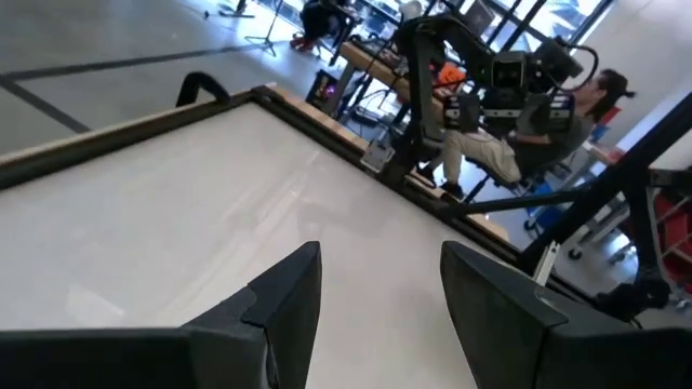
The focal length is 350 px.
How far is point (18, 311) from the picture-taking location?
28.1 cm

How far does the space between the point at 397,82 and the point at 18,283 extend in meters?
2.071

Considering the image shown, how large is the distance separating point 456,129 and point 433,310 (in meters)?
0.300

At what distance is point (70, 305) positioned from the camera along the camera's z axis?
304 millimetres

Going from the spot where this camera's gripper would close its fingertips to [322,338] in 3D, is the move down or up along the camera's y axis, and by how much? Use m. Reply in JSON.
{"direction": "down", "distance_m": 0.146}

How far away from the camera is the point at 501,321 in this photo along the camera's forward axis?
72 millimetres

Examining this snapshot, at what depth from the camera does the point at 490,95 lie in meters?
0.566

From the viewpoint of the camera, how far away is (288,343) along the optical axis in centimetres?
7.1

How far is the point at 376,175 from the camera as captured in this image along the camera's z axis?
2.740 ft

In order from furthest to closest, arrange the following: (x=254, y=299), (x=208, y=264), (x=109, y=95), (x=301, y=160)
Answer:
1. (x=109, y=95)
2. (x=301, y=160)
3. (x=208, y=264)
4. (x=254, y=299)

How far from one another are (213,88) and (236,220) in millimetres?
341

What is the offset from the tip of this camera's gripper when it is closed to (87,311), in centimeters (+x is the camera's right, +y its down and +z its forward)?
(-24.2, 8.1, 19.6)

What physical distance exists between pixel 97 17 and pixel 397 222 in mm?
3206

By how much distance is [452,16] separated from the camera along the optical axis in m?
0.659

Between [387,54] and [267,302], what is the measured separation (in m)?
2.529

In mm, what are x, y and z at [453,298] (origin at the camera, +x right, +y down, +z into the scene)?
(28, 27, 95)

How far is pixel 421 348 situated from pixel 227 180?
38.6cm

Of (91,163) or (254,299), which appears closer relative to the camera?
(254,299)

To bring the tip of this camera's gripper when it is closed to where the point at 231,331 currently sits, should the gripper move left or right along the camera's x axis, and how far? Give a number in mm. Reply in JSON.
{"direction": "left", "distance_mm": 29}

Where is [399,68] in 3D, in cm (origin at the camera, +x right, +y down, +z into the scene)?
(31.7, -81.8, 219.8)

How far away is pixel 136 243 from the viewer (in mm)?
386

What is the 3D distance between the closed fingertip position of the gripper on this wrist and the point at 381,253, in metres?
0.519

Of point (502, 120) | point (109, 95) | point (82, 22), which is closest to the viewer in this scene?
point (502, 120)

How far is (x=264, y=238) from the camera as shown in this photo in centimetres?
49.9

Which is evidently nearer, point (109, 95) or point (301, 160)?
point (301, 160)

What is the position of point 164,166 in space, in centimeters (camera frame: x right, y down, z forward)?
(-26.9, -4.6, 50.9)

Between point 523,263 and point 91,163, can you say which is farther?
point 523,263
